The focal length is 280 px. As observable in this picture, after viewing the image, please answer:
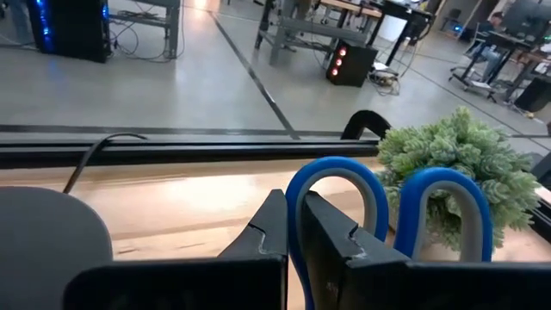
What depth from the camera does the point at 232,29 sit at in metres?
4.291

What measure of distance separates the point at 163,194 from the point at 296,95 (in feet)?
9.188

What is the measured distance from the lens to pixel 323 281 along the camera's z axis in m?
0.073

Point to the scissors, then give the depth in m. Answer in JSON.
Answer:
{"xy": [335, 186], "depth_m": 0.363}

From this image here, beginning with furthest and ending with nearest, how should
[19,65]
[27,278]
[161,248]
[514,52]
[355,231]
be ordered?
[514,52]
[19,65]
[161,248]
[27,278]
[355,231]

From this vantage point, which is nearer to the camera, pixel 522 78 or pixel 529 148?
pixel 529 148

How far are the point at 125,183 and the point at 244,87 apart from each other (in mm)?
2612

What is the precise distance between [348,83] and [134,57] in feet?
7.897

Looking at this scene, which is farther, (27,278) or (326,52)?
(326,52)

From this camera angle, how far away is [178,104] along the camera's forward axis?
2208 mm

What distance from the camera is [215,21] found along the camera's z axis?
4405 mm

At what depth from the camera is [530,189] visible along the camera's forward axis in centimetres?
23.2

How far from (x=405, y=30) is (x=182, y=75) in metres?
3.099

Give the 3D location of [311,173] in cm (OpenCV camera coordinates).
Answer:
(1.2, 0.6, 10.0)

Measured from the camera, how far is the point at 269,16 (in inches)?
150.66

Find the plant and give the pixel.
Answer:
(470, 168)

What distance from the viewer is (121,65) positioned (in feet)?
8.077

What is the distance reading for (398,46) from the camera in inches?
160.02

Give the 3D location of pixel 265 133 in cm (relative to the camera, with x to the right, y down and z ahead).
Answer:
(-9.2, -18.3, 218.4)
